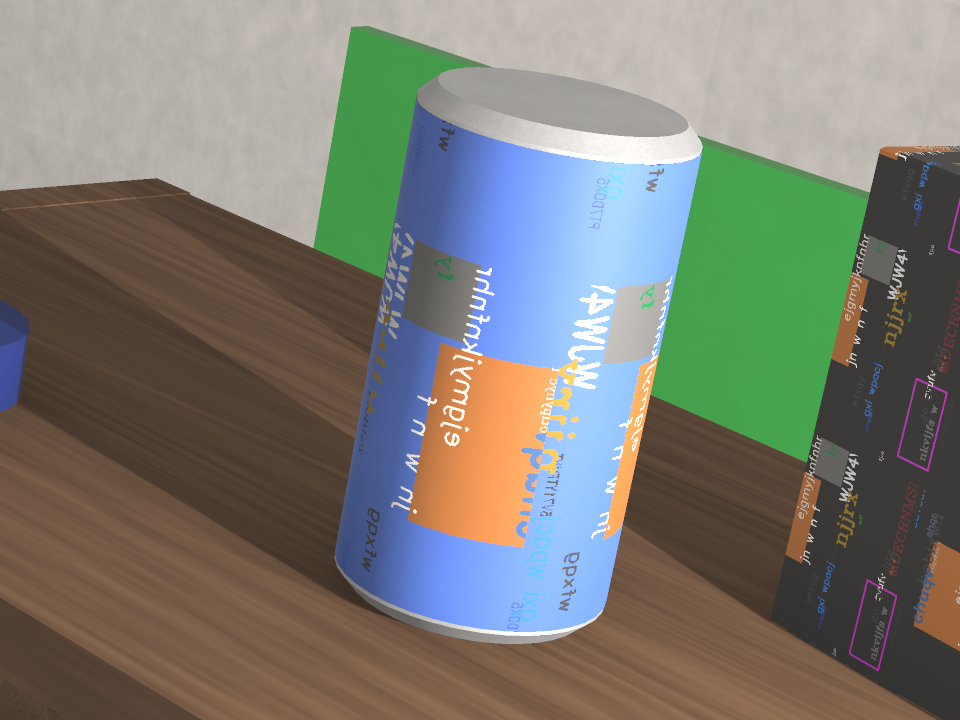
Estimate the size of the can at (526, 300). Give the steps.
Physical size ≈ 13.3 cm
Endpoints: (466, 639), (567, 77)
Apparent size = √((567 - 466)² + (639 - 77)²) = 571 px
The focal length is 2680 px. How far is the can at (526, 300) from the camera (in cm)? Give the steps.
Distance = focal length × physical size / apparent size = 2680 × 13.3 / 571 = 62.4 cm
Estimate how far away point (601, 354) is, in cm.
59.8
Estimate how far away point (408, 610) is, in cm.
61.4
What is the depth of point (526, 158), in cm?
58.0
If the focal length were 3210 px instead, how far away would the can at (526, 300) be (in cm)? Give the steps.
Distance = focal length × physical size / apparent size = 3210 × 13.3 / 571 = 74.8 cm
